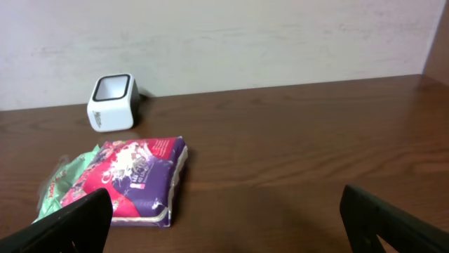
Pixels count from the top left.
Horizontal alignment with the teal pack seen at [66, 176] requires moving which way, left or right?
left
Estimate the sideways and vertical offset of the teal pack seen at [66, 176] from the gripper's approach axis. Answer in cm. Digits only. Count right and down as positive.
(-20.2, 10.9)
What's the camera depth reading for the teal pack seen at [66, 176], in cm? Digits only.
29.1
